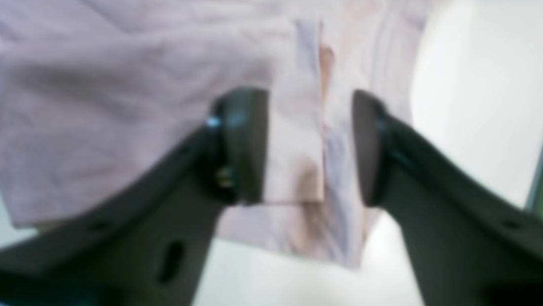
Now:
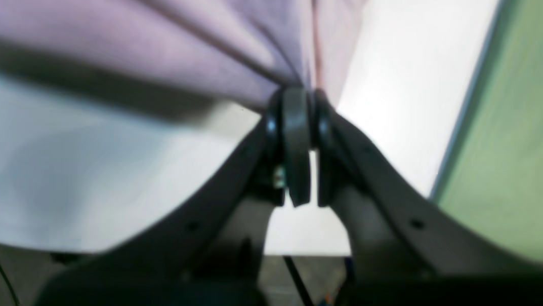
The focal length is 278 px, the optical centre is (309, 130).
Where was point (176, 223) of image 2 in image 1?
on the gripper
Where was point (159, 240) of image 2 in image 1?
on the gripper
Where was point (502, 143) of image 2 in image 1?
out of view
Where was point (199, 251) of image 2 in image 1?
on the gripper
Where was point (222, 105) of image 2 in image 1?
out of view
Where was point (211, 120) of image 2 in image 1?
out of view
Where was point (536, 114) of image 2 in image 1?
out of view
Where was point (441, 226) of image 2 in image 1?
on the gripper
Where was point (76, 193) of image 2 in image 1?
out of view
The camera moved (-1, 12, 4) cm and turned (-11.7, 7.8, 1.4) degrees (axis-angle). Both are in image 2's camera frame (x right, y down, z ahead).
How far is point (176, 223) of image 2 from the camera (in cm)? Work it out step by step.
In image 1: it moves with the camera, so can't triangulate
Depth ~ 5.8 cm
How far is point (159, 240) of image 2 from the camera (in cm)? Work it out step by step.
In image 1: it moves with the camera, so can't triangulate
Depth ~ 5.3 cm
